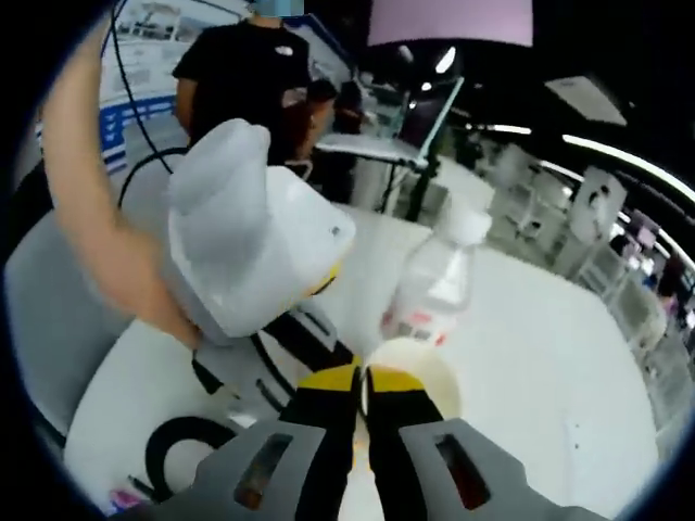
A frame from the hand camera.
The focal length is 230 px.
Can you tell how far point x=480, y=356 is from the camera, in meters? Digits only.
0.256

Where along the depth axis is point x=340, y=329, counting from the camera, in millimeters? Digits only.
255

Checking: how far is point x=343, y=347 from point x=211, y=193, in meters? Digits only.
0.149

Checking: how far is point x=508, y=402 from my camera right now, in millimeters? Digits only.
199

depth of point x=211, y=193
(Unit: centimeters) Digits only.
5.3

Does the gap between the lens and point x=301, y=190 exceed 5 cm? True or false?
true

